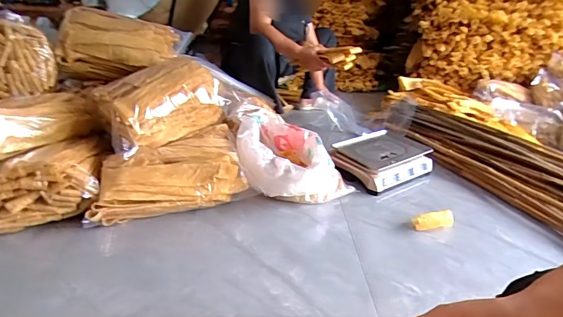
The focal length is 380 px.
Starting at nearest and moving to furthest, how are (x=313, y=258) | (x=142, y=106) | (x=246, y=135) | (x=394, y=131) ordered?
(x=313, y=258) < (x=142, y=106) < (x=246, y=135) < (x=394, y=131)

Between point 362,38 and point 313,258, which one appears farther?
point 362,38

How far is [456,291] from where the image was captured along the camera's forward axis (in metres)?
0.86

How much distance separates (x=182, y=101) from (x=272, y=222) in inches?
19.24

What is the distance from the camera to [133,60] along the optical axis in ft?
4.55

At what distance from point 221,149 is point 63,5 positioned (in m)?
1.62

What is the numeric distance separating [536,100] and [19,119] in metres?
2.18

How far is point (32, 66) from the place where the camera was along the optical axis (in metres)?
1.25

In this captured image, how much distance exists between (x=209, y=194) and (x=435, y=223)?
66.7 centimetres

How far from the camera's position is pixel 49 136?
116.8cm

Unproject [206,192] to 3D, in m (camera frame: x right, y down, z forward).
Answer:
(-0.220, 0.099, 1.128)

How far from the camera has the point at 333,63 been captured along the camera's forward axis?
1528mm

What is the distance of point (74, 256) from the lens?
3.144ft

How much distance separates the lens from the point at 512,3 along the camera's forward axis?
208.3 centimetres

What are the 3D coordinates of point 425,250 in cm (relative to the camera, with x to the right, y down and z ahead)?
(39.0, 24.8, 102.5)

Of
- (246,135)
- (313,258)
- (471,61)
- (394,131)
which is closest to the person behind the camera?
(313,258)

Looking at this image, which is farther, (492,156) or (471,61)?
(471,61)

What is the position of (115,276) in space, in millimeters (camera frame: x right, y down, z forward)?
(-384, 274, 895)

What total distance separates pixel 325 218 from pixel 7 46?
1.14 metres

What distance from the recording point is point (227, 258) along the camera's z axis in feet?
3.24

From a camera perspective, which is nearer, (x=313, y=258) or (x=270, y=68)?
(x=313, y=258)

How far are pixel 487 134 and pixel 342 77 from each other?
1.04 meters

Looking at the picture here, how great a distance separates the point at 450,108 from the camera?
1.80m
